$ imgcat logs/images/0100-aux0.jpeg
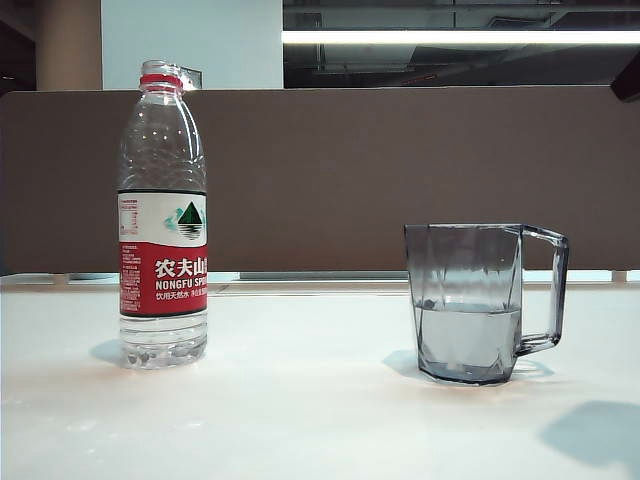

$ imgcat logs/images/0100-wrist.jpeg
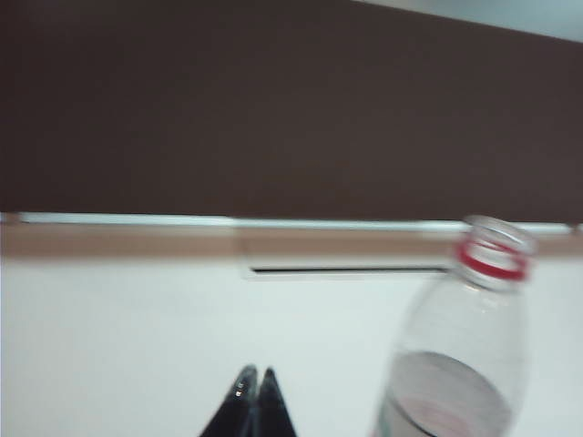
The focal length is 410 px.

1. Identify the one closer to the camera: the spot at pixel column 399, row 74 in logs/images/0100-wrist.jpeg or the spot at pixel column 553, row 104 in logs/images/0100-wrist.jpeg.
It's the spot at pixel column 399, row 74 in logs/images/0100-wrist.jpeg.
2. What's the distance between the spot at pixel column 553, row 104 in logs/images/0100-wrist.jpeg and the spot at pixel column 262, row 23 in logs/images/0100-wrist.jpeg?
Around 0.492 meters, point to point.
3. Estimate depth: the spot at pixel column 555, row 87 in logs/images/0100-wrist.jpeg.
The depth is 0.664 meters.
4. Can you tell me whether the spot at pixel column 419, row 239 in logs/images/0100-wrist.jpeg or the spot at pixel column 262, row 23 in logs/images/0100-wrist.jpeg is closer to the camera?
The spot at pixel column 262, row 23 in logs/images/0100-wrist.jpeg is closest.
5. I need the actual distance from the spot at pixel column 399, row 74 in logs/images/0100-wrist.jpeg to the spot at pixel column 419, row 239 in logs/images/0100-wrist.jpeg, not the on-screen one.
I'd say 0.282 meters.
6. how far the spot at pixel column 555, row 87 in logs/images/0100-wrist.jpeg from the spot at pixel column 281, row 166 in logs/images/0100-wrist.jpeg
0.457 meters or so.
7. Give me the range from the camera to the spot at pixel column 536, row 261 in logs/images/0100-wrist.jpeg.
It's 0.696 meters away.
